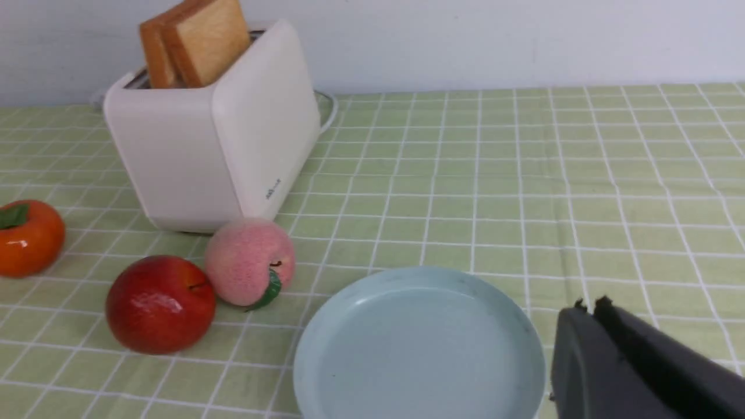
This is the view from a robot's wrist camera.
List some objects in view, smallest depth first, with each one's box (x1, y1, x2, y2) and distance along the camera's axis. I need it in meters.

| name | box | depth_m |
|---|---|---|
| red apple | [105, 255, 216, 354] | 0.410 |
| light blue plate | [294, 267, 546, 419] | 0.427 |
| pink peach | [204, 218, 295, 306] | 0.440 |
| brown bread slice | [139, 0, 201, 88] | 0.467 |
| white toaster | [104, 20, 320, 233] | 0.471 |
| brown bread slice | [162, 0, 251, 88] | 0.486 |

